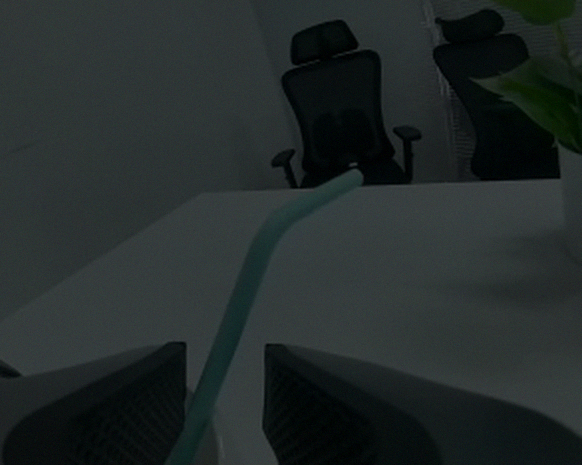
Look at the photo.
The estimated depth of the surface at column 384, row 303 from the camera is 252 millimetres.
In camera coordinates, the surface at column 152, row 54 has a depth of 1406 millimetres.
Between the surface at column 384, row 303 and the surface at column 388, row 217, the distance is 148 millimetres.
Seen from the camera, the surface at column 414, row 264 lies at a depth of 283 millimetres.
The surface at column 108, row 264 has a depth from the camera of 429 millimetres.
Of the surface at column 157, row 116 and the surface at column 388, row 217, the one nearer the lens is the surface at column 388, row 217.
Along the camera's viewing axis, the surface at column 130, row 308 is 319 millimetres out.
